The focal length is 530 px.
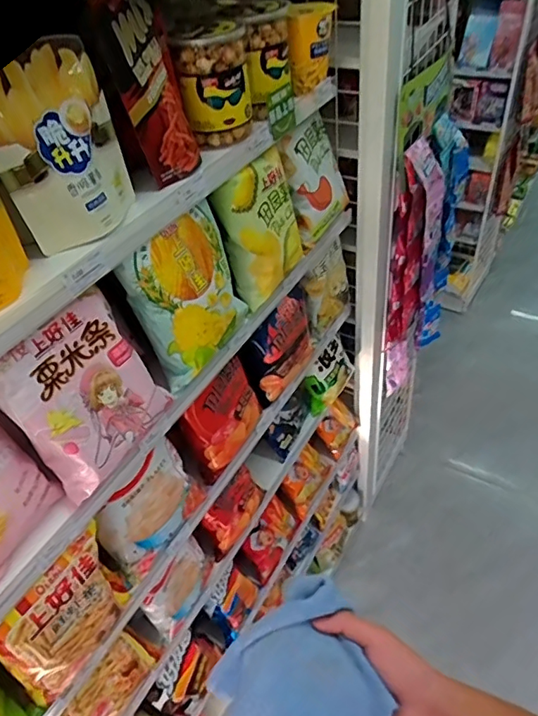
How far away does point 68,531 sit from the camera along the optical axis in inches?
22.15

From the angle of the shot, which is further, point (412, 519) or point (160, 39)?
point (412, 519)

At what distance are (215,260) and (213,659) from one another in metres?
0.730

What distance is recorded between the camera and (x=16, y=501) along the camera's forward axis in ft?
1.699

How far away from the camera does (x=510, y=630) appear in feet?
4.908

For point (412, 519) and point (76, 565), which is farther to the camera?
point (412, 519)

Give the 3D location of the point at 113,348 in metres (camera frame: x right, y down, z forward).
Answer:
(-0.166, -0.010, 0.560)

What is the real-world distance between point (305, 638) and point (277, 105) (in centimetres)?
64.1

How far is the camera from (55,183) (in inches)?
19.62

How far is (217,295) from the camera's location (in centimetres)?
66.9

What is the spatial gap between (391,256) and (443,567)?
1.095 meters

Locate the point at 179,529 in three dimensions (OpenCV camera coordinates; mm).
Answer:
(-129, 248, 760)

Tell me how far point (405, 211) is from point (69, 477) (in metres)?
0.767

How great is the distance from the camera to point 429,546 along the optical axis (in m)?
1.709

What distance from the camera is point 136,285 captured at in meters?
0.587

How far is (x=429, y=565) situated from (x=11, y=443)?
4.840 ft

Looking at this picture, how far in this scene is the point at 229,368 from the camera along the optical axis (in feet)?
2.682

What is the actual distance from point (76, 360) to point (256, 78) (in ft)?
1.487

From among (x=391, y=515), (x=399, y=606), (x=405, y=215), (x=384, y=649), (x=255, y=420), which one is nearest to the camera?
(x=384, y=649)

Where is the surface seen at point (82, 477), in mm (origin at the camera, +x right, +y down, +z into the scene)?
(-197, 126, 553)

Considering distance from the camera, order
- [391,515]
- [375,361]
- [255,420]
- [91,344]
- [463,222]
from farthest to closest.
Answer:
[463,222]
[391,515]
[375,361]
[255,420]
[91,344]

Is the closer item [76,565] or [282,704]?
[282,704]

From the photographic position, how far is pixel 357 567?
1.621 m
